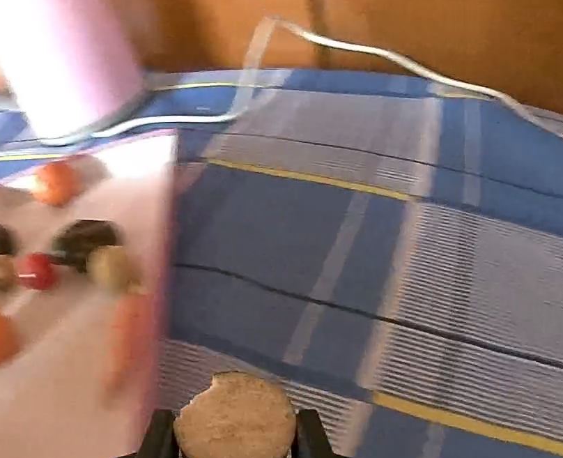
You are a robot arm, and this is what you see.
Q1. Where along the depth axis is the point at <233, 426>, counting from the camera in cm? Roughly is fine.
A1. Maybe 10 cm.

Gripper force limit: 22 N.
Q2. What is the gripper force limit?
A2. The gripper force limit is 22 N.

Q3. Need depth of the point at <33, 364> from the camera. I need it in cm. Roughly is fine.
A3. 21 cm from the camera.

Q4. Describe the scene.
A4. A blue and grey checked cloth with yellow stripes covers most of the view, with a brown surface behind it. On the left, a pale board or tray holds small, blurry, food-like items in orange, red, tan and dark colours, near a pinkish-white object and a white cable. At the bottom, a round tan piece sits between black gripper fingers.

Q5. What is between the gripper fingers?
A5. A round, flat tan piece

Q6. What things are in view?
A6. Checked cloth, pale board or tray, small colourful food-like items, white cable, pinkish-white object, round tan piece, black gripper fingers

